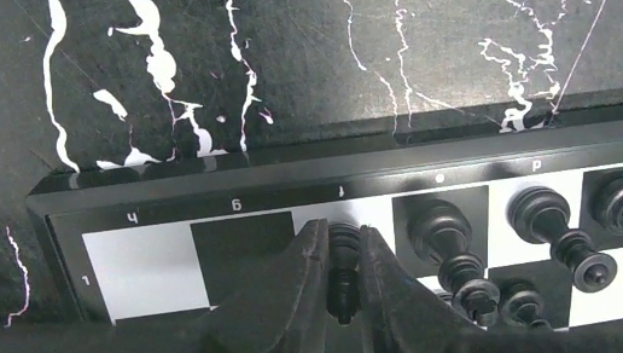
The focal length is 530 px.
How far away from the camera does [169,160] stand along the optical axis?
17.4 cm

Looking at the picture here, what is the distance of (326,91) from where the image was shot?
16.7cm

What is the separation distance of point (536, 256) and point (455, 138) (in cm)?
5.3

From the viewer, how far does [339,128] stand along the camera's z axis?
172 mm

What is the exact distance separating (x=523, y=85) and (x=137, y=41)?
4.83 inches

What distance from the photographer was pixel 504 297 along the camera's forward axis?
0.177 m

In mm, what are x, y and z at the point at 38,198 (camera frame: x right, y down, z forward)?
(-81, 7, 162)

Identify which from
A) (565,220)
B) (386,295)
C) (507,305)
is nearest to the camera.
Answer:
(386,295)

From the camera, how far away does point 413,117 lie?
172 mm

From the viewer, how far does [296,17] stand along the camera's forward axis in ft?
0.518

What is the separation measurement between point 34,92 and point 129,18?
0.124 ft

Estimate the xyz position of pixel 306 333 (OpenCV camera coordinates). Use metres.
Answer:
(-0.001, 0.025, 0.083)

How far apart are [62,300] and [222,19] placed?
103mm

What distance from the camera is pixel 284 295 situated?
9.2cm

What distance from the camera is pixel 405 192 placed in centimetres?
16.3

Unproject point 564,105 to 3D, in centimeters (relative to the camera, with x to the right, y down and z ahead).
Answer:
(8.6, -2.4, 17.2)

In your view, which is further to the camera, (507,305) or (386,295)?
(507,305)

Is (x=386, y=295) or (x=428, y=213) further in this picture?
(x=428, y=213)

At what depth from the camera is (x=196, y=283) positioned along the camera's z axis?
17.4 cm

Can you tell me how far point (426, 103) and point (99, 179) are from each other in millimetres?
106

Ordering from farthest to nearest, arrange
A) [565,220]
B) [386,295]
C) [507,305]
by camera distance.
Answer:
[507,305] → [565,220] → [386,295]

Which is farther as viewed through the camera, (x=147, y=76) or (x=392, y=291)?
(x=147, y=76)

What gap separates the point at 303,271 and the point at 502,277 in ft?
0.333
